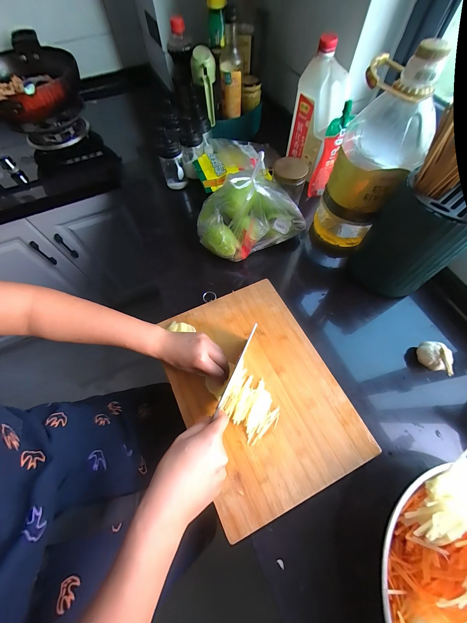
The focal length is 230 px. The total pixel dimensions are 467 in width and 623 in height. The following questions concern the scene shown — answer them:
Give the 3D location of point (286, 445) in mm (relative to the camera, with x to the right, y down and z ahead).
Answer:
(87, 220, 386)

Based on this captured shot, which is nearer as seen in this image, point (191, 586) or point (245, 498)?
point (245, 498)

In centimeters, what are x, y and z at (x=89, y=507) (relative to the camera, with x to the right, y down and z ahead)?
(-18.2, 24.9, 29.8)

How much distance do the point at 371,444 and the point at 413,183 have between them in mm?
435

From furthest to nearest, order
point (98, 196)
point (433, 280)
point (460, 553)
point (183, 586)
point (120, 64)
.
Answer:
point (183, 586), point (120, 64), point (98, 196), point (433, 280), point (460, 553)

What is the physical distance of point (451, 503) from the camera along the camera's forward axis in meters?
0.30

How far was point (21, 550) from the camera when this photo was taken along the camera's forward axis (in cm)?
19.5

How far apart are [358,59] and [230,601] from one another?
2.43 m

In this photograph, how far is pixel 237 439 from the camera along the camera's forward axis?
389 millimetres

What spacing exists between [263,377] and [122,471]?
0.907ft

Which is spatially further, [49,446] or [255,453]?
[255,453]

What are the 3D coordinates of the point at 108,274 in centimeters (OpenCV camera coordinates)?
(-54.7, -16.1, 102.4)

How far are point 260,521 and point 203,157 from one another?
2.555ft

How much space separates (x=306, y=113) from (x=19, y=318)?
29.94 inches

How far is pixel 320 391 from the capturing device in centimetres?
41.8

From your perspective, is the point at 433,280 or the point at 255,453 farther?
the point at 433,280

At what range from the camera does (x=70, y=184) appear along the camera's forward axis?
2.324 ft

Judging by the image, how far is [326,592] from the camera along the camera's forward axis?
0.35 metres

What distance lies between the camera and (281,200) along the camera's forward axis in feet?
1.64

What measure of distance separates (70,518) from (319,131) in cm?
87.0

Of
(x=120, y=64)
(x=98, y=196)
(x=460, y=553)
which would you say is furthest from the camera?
(x=120, y=64)

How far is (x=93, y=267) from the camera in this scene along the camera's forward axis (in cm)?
95.4

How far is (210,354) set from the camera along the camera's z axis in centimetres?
37.7
